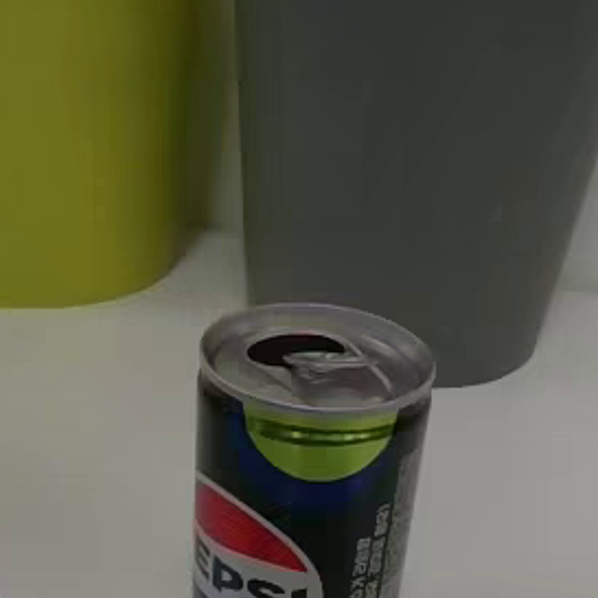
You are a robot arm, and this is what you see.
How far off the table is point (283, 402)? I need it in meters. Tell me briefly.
Its height is 0.102 m.

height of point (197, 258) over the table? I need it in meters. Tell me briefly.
Its height is 0.000 m.

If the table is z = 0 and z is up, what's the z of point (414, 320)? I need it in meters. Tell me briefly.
Its height is 0.035 m.

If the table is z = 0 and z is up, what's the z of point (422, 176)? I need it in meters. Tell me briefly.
Its height is 0.101 m.

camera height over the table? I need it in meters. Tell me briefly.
The camera is at 0.185 m.

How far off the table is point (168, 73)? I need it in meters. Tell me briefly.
Its height is 0.116 m.

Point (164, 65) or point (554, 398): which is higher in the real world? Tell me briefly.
Point (164, 65) is higher.

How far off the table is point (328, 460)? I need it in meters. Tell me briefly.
It's 0.091 m up.

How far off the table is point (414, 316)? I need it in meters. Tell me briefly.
Its height is 0.037 m.

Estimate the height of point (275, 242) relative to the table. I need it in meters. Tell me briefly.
It's 0.056 m up.

